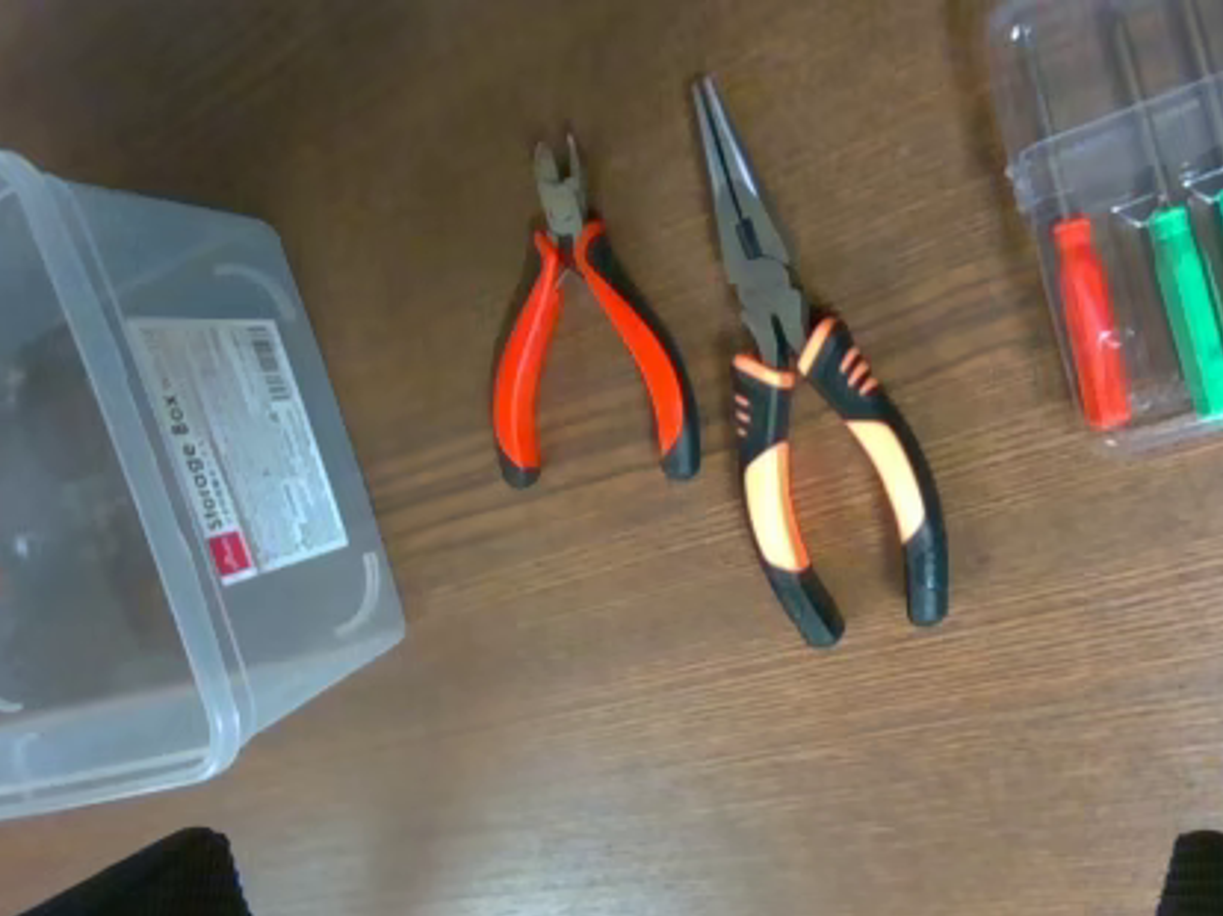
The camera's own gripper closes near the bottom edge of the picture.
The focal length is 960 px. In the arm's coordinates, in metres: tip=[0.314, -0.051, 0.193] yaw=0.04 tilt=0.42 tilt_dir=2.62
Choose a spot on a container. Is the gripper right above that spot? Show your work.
Container: pixel (1168, 98)
Going straight down, the gripper lands at: (943, 524)
Error right in the picture ≈ 0.047 m
Error up in the picture ≈ 0.107 m
Picture right, in the arm's axes = (cos(yaw), sin(yaw)) = (cos(0.04), sin(0.04)) = (0.999, 0.040)
Picture up, in the arm's axes = (-sin(yaw), cos(yaw)) = (-0.040, 0.999)
Move = error right × picture right + error up × picture up = 0.047 × (0.999, 0.040) + 0.107 × (-0.040, 0.999) = (0.043, 0.109) m
Goal = tip + move = (0.314, -0.051) + (0.043, 0.109) = (0.357, 0.058) m
Distance to move = √(0.043² + 0.109²) = 0.117 m
Lined up (within 0.02 m)? 0.117 ≥ 0.02, so no
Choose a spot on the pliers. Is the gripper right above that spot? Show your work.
Pliers: pixel (807, 350)
Going straight down, the gripper lands at: (943, 524)
Error right in the picture ≈ -0.039 m
Error up in the picture ≈ 0.048 m
Picture right, in the arm's axes = (cos(yaw), sin(yaw)) = (cos(0.04), sin(0.04)) = (0.999, 0.040)
Picture up, in the arm's axes = (-sin(yaw), cos(yaw)) = (-0.040, 0.999)
Move = error right × picture right + error up × picture up = -0.039 × (0.999, 0.040) + 0.048 × (-0.040, 0.999) = (-0.041, 0.046) m
Goal = tip + move = (0.314, -0.051) + (-0.041, 0.046) = (0.273, -0.005) m
Distance to move = √((-0.041)² + 0.046²) = 0.062 m
Lined up (within 0.02 m)? 0.062 ≥ 0.02, so no
